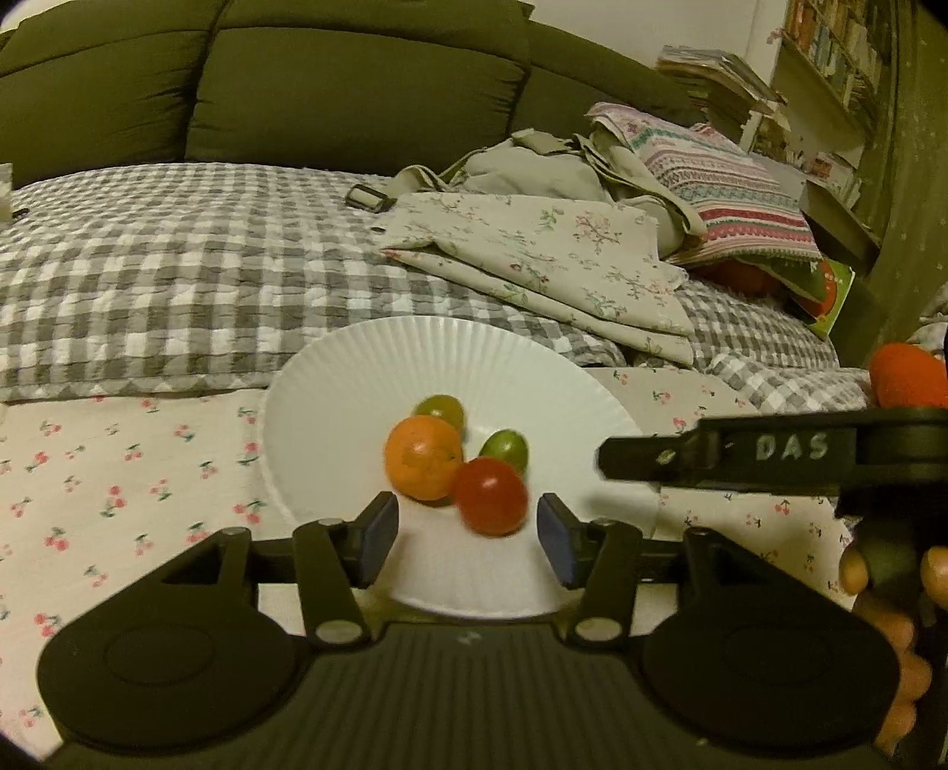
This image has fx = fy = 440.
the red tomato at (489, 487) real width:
32 mm
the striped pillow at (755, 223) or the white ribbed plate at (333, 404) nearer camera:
the white ribbed plate
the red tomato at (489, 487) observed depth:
200 mm
